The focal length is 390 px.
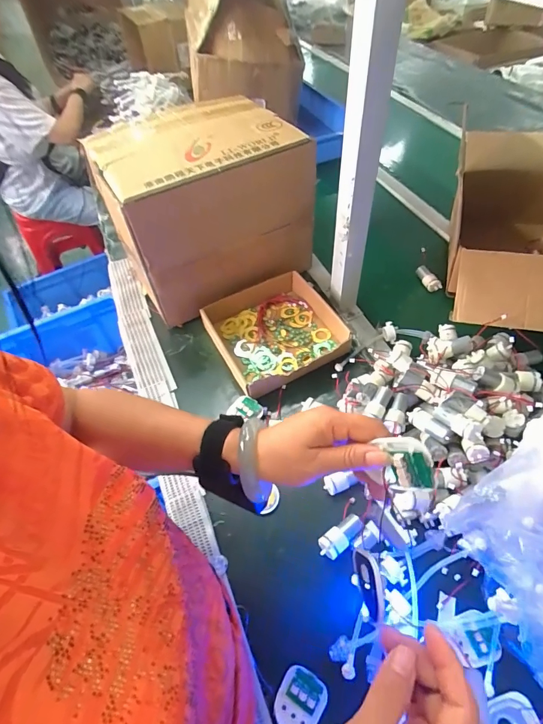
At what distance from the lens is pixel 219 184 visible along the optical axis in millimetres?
616

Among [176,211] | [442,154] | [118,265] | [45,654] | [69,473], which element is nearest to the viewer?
[45,654]

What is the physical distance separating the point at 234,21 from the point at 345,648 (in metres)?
1.390

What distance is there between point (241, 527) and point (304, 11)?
8.234 ft

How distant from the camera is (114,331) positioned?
1026 mm

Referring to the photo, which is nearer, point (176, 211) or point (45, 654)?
point (45, 654)

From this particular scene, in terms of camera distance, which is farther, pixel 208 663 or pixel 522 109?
pixel 522 109

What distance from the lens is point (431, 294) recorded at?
2.696 feet

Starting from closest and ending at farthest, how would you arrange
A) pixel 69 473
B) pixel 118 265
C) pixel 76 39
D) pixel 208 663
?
pixel 69 473 → pixel 208 663 → pixel 118 265 → pixel 76 39

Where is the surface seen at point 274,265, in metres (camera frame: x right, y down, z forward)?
(0.006, -0.199, 0.799)

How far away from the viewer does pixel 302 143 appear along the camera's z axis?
2.108 ft

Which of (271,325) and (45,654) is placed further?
(271,325)

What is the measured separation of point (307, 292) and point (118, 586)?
63.2 cm

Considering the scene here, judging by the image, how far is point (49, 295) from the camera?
4.573 ft

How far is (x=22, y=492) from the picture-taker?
0.710 feet

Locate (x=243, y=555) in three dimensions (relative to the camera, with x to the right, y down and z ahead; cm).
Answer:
(-3.9, 27.1, 54.6)

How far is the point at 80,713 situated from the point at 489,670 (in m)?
0.455

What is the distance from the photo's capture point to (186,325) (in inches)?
30.96

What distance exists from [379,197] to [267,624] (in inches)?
40.55

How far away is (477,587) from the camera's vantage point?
48.5 cm

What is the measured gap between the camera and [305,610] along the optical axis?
0.507 m

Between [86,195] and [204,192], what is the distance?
1.170 meters

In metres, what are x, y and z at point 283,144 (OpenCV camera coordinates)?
(0.020, -0.357, 0.638)
